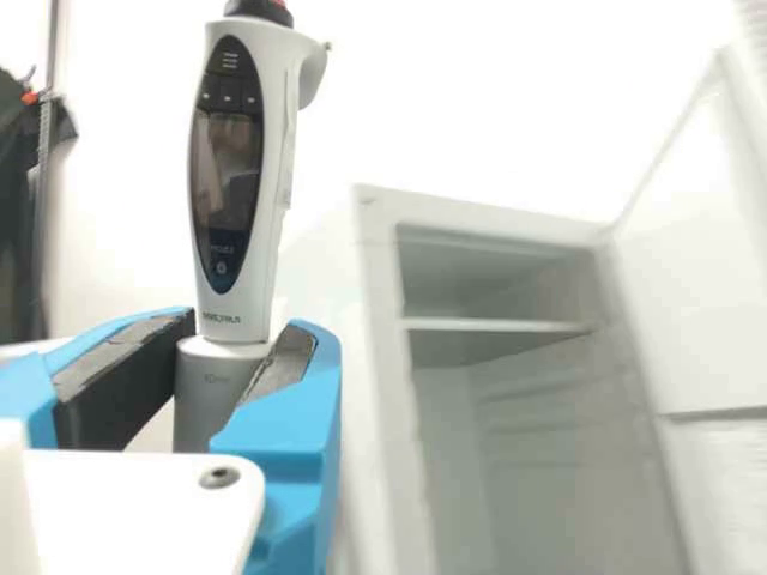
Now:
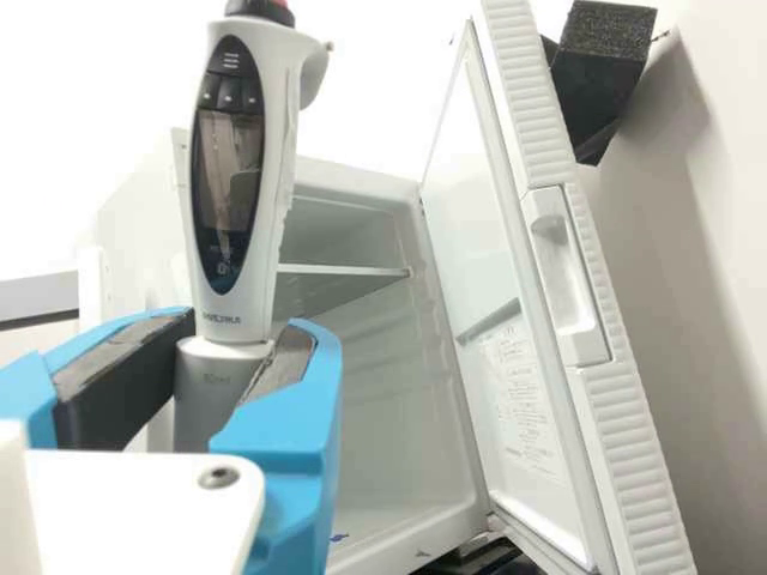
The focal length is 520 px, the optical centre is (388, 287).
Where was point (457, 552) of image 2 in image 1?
out of view
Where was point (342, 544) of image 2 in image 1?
out of view
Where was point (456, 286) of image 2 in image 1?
[666, 351]
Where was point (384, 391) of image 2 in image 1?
[561, 458]
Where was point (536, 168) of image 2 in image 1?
out of view
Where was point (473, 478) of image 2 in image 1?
out of view
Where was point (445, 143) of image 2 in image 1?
[664, 183]
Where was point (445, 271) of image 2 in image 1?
[647, 329]
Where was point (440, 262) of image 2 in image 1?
[640, 318]
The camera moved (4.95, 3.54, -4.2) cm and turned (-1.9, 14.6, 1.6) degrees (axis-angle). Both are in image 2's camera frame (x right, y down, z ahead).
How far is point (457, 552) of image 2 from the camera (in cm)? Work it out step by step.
Match in image 1: out of view, so can't triangulate
Estimated depth ≈ 56.2 cm
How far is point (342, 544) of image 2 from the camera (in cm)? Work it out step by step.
Match in image 1: out of view, so can't triangulate
Estimated depth ≈ 52.4 cm
